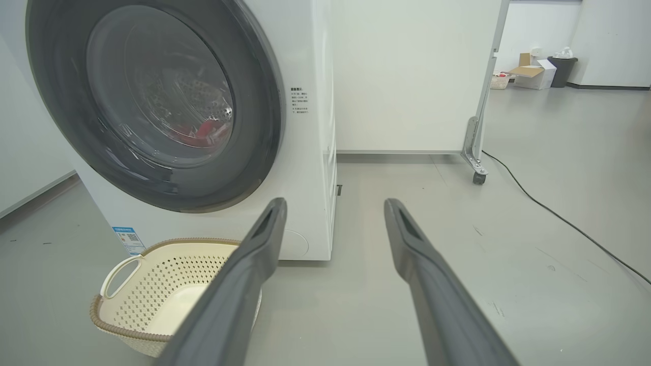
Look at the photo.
Checking: how far is the metal leg seen at x=473, y=138 from my camera right now? (in centimetres) Use a full sentence. Answer: The picture puts the metal leg seen at x=473, y=138 at a depth of 101.4 centimetres.
I want to know how far the surface at x=413, y=122 is from the small black caster seen at x=478, y=178. (in centimetres) Use a full sentence. Answer: Between the surface at x=413, y=122 and the small black caster seen at x=478, y=178, the distance is 32.8 centimetres.
please estimate depth for the cardboard box seen at x=529, y=71
(in centimetres) Use a full sentence. Answer: Relative to the camera, the cardboard box seen at x=529, y=71 sits at a depth of 228.3 centimetres.
Report the point-to-point distance between the metal leg seen at x=473, y=138 and the cardboard box seen at x=529, y=71. (in centimetres) Use a full sentence. Answer: Going straight from the metal leg seen at x=473, y=138 to the cardboard box seen at x=529, y=71 covers 201.5 centimetres.
Ranking the dark bin seen at x=562, y=69 and the white partition panel seen at x=406, y=76 by distance from the camera, which comes out farther? Use a full sentence. Answer: When the dark bin seen at x=562, y=69 and the white partition panel seen at x=406, y=76 are compared by camera distance, the farther is the dark bin.
Please report the distance between the lens and the small black caster seen at x=478, y=178. (in centimetres) Use a full sentence. Answer: The estimated depth of the small black caster seen at x=478, y=178 from the camera is 95.4 centimetres.
Now determine: the surface at x=433, y=53 or the surface at x=589, y=169, which is farther from the camera? Use a full sentence. Answer: Of the two, the surface at x=433, y=53 and the surface at x=589, y=169, the farther is the surface at x=589, y=169.
